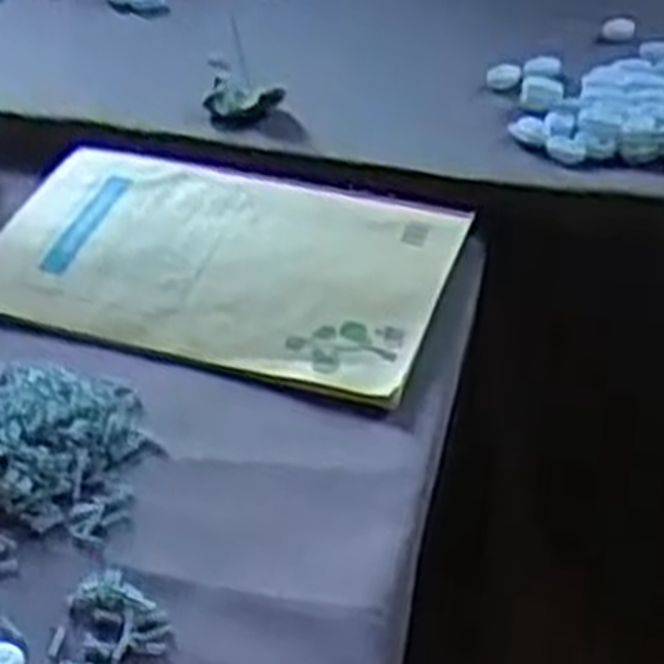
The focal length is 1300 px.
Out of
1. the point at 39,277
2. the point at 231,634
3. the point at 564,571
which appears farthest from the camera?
the point at 564,571

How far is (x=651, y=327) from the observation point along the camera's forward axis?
69.2cm

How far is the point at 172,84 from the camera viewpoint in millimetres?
742

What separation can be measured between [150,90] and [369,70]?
161mm

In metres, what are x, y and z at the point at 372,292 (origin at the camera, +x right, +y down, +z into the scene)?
(0.018, -0.017, 0.595)

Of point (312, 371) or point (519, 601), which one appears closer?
point (312, 371)

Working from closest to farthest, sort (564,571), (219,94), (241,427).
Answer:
(241,427)
(219,94)
(564,571)

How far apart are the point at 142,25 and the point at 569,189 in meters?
0.300

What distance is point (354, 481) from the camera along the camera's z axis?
50.8 cm

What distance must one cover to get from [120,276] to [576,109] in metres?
0.272

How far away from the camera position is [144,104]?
71.8cm

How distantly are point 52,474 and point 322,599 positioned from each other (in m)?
0.119

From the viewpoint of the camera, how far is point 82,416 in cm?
52.1

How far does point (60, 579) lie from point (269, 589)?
0.076 metres

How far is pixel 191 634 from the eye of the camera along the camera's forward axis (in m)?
0.441

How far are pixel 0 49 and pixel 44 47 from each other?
1.04 inches

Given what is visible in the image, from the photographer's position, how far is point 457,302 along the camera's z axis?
24.33 inches

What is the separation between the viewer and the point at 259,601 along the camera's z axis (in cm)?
45.6

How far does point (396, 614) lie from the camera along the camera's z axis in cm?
45.0

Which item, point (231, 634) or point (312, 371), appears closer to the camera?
point (231, 634)

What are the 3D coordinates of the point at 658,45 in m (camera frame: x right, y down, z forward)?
(0.192, -0.168, 0.799)

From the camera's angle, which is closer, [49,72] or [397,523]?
[397,523]

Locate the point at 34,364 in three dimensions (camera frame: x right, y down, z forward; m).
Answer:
(-0.127, 0.014, 0.551)
